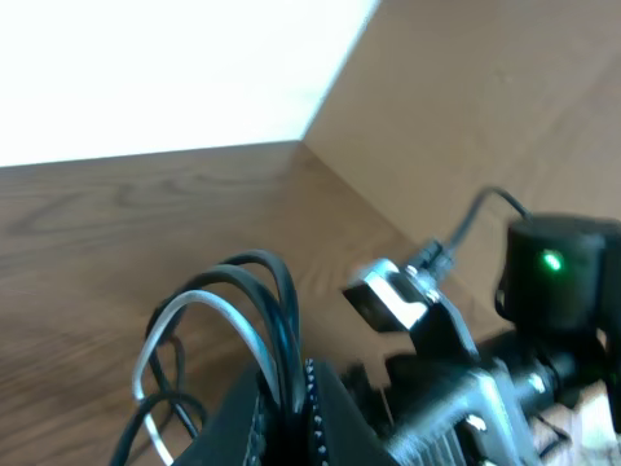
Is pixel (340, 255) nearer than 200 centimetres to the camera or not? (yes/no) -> Yes.
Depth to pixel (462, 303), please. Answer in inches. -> Approximately 33.6 inches.
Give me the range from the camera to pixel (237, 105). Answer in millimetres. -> Approximately 758 millimetres.
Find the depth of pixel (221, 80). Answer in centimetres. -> Approximately 68.4 centimetres.
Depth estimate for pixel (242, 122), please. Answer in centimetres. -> Approximately 80.5 centimetres.
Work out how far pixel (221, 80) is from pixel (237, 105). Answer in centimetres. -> Approximately 7.7 centimetres.
